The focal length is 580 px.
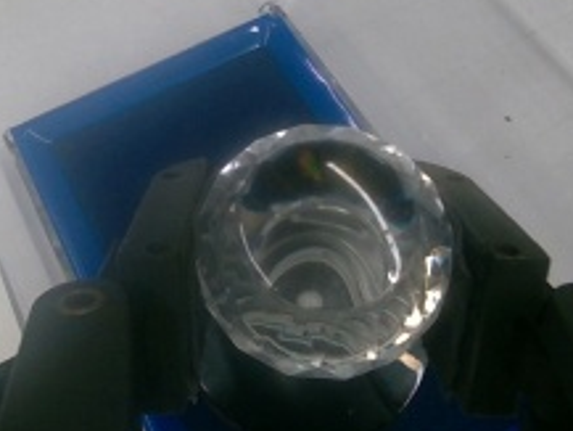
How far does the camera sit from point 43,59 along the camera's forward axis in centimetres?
17.8

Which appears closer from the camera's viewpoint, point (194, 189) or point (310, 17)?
point (194, 189)

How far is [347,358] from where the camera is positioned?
0.271 feet

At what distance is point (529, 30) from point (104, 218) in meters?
0.148

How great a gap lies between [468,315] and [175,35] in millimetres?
139

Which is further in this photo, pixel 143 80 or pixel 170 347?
pixel 143 80

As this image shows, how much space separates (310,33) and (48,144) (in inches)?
3.53

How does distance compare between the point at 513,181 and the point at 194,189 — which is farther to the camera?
the point at 513,181

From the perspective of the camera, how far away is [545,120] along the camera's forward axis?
177 millimetres

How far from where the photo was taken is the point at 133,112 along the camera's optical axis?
0.155m

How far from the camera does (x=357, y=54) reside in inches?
7.22

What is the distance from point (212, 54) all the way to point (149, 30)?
3.5 centimetres

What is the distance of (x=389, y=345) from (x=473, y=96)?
4.69 inches

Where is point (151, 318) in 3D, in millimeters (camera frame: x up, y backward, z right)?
(-14, -77, -18)

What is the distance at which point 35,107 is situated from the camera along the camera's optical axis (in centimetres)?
17.1

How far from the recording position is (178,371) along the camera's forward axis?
79 mm

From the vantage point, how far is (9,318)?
0.146 meters

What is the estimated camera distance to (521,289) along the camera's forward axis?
0.078m

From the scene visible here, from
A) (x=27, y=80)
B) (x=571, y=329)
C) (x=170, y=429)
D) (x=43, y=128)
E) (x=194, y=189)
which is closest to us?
(x=571, y=329)

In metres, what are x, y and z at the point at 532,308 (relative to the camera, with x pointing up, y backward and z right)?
(-0.012, -0.079, 0.033)

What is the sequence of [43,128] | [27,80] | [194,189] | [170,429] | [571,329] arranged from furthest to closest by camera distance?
1. [27,80]
2. [43,128]
3. [170,429]
4. [194,189]
5. [571,329]

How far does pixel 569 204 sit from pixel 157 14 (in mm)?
140

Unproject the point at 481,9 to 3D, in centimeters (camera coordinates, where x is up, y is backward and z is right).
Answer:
(6.9, -19.3, 6.5)
